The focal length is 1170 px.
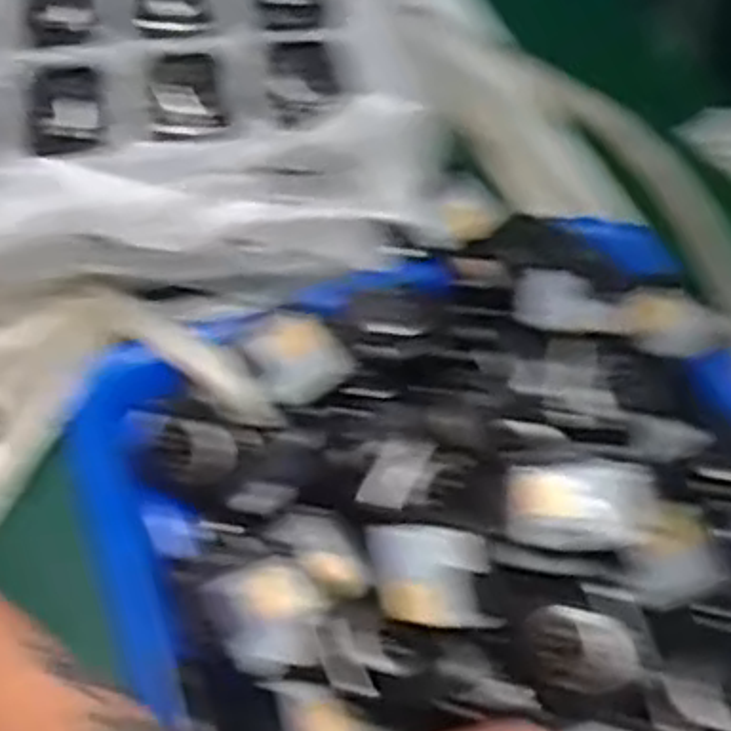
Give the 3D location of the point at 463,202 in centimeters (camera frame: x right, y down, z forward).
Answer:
(4.3, -7.1, 50.7)

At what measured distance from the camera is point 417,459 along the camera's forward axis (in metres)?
0.41

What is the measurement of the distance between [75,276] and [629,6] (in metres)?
0.81

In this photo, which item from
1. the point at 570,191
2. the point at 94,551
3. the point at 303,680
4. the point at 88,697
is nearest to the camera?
the point at 88,697

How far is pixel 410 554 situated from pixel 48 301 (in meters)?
0.20

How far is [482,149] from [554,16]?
22.57 inches

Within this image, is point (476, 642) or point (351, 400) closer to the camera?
point (476, 642)

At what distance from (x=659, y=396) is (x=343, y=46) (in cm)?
19.4

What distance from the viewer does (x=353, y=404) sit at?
1.443 ft

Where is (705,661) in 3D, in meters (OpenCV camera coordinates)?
(0.108, 0.093, 0.376)

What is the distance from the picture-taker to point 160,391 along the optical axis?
45.4 centimetres

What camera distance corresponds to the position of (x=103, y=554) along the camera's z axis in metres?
0.45

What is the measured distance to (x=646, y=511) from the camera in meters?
0.38

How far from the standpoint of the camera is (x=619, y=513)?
379 millimetres

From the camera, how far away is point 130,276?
1.582 ft

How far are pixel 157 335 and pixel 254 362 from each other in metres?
0.04

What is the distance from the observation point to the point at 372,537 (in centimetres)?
40.2

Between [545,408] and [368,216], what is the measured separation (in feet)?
0.35

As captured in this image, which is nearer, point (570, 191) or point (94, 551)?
point (94, 551)

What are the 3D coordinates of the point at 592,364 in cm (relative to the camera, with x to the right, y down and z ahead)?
(8.2, -0.1, 42.3)

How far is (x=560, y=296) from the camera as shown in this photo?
448 mm

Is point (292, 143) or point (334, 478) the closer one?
point (334, 478)

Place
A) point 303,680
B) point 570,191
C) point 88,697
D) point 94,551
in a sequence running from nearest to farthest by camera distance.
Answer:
point 88,697
point 303,680
point 94,551
point 570,191
